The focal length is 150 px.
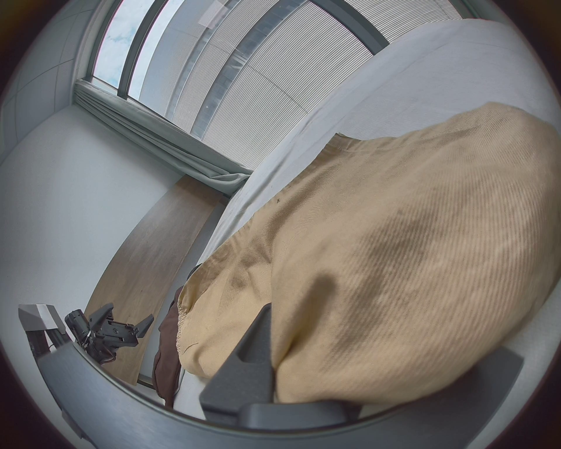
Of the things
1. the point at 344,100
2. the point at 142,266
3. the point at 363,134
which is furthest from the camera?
the point at 142,266

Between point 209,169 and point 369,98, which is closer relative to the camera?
point 369,98

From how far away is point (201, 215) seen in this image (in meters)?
1.083

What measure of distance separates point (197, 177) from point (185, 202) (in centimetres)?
21.8

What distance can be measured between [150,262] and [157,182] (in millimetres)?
656

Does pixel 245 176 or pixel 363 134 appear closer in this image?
pixel 363 134

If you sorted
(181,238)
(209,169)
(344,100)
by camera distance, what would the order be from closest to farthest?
(344,100) < (181,238) < (209,169)

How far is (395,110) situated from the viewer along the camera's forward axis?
0.451 feet

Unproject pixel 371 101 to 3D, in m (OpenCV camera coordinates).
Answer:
(0.171, -0.232, 0.205)

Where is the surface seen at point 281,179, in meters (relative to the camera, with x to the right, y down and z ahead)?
(0.004, -0.112, 0.360)

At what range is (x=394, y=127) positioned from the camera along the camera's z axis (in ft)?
0.417

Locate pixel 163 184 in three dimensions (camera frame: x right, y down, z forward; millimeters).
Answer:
(-931, -327, 1005)

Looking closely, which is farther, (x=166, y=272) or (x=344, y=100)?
(x=166, y=272)

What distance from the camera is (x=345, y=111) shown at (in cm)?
28.2

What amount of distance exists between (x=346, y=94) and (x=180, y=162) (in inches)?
46.98

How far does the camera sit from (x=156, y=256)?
2.463ft

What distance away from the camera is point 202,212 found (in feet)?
3.600

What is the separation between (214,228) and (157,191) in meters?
0.546

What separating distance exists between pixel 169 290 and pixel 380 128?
1065 mm

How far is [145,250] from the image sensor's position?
724 mm

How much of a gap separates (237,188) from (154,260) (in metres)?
0.795

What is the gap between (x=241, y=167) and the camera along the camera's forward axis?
3.707 feet

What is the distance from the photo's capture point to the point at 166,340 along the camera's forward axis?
0.295 m
